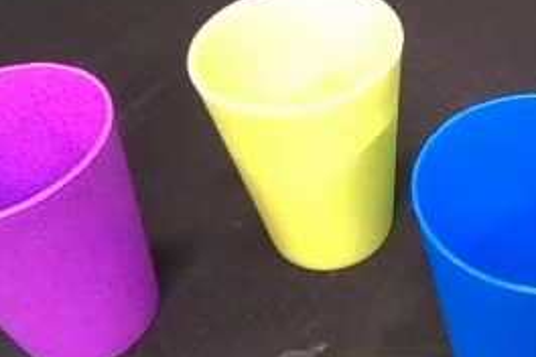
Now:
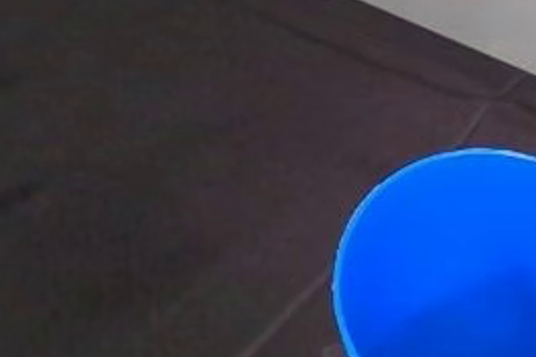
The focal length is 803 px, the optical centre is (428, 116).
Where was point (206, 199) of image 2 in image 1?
out of view
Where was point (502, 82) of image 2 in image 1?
out of view
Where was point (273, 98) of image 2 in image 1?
out of view
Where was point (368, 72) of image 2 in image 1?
out of view
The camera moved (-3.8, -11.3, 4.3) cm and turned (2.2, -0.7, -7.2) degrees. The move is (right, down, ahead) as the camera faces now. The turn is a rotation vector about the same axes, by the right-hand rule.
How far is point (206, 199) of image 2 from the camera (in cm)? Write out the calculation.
Match in image 1: out of view, so can't triangulate
Estimated depth ~ 38.5 cm
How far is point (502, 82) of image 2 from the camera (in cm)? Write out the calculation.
Match in image 1: out of view, so can't triangulate
Estimated depth ~ 46.4 cm
